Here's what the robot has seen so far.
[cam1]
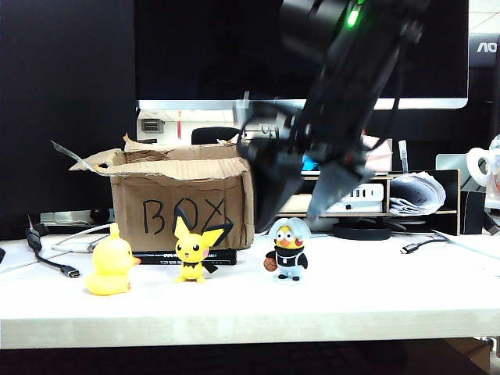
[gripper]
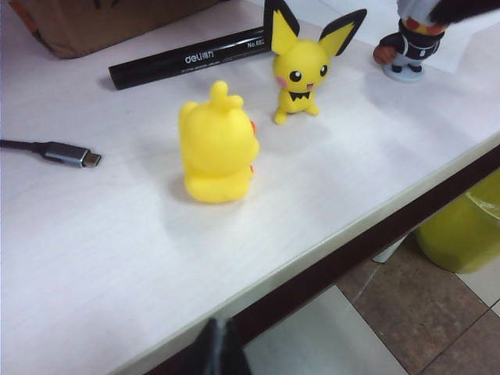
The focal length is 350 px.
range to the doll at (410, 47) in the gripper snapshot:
9.5 inches
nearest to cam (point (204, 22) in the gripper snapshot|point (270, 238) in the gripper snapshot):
point (270, 238) in the gripper snapshot
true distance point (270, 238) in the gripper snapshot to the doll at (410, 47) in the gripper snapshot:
6.5 inches
